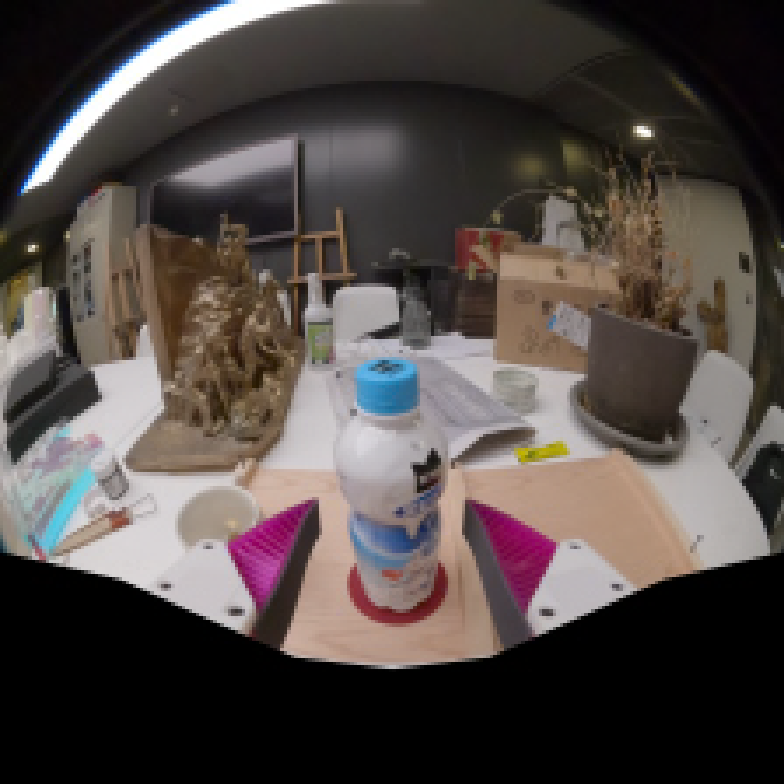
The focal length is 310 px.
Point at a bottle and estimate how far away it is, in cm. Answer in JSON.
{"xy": [390, 460], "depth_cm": 13.7}
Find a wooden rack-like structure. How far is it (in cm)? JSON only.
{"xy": [299, 278], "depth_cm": 216.6}
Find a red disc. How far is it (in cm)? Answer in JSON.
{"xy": [425, 607], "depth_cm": 21.4}
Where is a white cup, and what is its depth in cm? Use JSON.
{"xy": [225, 512], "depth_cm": 26.0}
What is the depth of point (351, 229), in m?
2.083
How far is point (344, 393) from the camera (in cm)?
58.1
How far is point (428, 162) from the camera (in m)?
1.871
